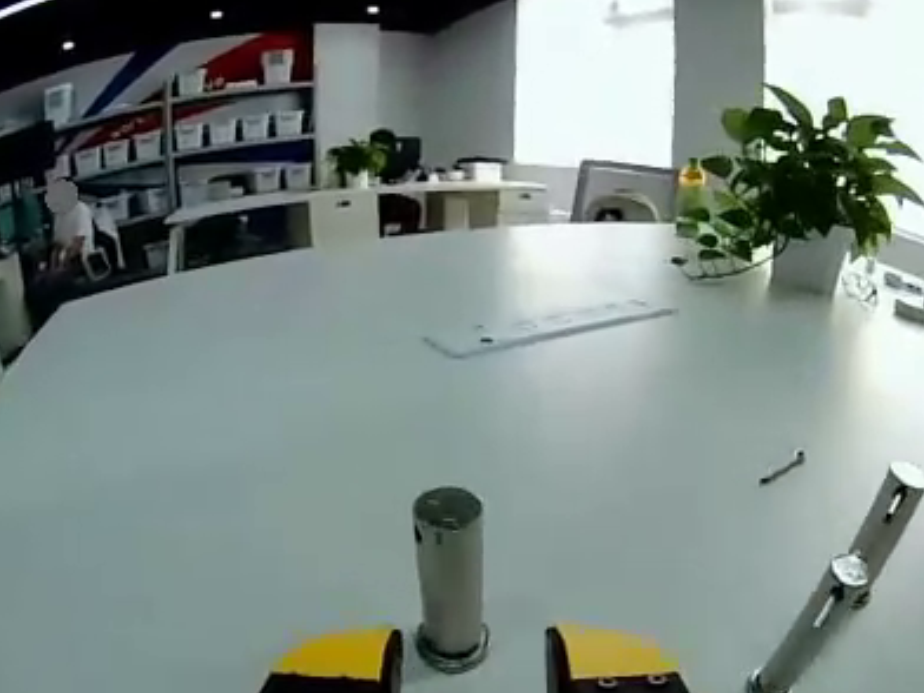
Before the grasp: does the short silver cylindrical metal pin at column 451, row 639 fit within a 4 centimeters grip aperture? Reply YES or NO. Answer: YES.
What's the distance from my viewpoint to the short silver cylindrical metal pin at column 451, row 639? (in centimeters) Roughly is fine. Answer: About 15 centimeters from the camera.
